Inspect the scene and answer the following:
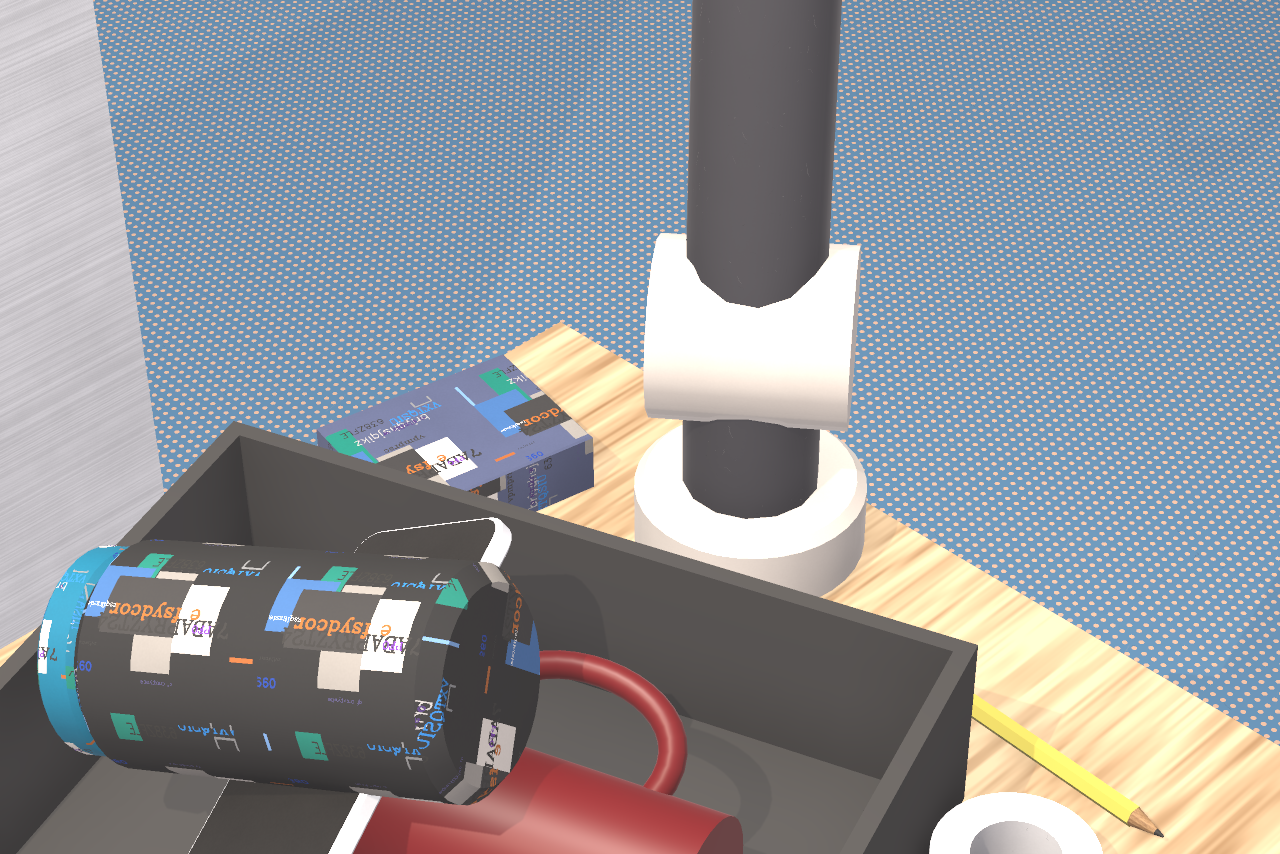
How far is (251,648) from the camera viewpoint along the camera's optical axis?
2.884ft

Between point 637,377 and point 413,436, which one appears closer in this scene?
point 413,436

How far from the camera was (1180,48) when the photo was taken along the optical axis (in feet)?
8.78

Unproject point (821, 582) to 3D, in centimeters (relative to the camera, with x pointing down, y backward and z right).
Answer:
(6.0, -108.6, 7.1)

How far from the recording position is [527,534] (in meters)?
1.02

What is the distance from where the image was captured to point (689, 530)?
3.523 feet

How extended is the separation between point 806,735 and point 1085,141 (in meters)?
1.61

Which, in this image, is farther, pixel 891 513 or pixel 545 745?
pixel 891 513

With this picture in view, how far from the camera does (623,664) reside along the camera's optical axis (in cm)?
103.7

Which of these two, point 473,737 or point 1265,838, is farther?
point 1265,838

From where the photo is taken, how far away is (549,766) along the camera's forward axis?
0.93m

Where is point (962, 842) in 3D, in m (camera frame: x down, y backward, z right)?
(0.144, -0.966, 0.112)

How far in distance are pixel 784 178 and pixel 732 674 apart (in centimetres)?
18.0

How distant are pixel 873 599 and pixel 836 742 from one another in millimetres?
97

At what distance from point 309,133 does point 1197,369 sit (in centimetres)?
84.2

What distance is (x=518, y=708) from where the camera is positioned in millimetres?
901

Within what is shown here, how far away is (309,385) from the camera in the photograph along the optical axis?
2265 mm
